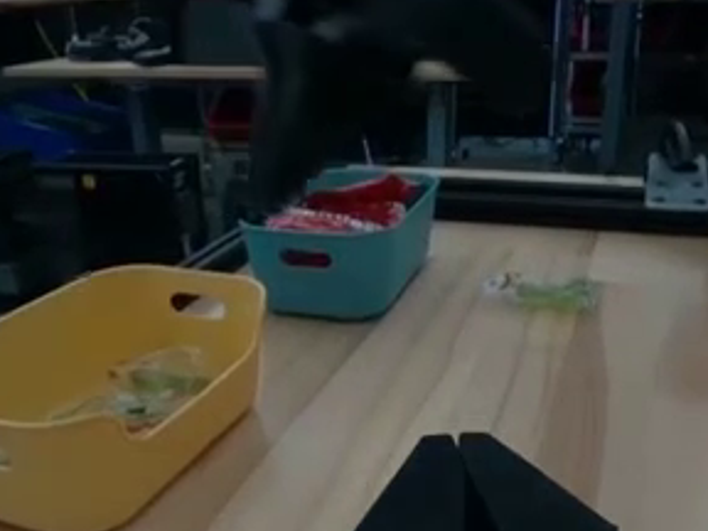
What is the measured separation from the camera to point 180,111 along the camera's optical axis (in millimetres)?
3680

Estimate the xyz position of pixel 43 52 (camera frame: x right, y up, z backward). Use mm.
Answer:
(-1371, 932, -3624)

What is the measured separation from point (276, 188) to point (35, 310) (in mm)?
146

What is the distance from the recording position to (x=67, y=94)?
3291 mm

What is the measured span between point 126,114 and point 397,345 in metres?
2.96

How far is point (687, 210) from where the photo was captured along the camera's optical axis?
0.62m

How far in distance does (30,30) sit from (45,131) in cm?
73.0

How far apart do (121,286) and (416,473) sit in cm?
35.5

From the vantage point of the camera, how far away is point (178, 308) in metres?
0.42

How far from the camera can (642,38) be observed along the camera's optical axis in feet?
8.26

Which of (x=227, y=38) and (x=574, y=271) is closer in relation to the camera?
(x=574, y=271)

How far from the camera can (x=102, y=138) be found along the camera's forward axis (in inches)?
125.68

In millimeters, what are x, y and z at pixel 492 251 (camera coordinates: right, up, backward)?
(105, 9, -602)

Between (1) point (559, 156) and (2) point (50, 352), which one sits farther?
(1) point (559, 156)

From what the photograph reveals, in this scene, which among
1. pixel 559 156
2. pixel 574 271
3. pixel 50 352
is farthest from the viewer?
pixel 559 156

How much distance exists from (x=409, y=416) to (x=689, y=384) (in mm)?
146

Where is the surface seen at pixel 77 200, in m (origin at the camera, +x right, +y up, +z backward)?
(-0.852, 0.197, -2.498)

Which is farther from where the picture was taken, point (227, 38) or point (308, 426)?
point (227, 38)

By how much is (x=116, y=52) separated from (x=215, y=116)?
2.249 ft

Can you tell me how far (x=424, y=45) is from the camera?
0.831 ft

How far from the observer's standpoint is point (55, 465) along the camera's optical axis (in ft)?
0.94

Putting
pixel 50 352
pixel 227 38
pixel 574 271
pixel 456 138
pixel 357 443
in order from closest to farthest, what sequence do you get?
pixel 357 443
pixel 50 352
pixel 574 271
pixel 227 38
pixel 456 138

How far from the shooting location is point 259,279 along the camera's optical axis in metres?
0.50
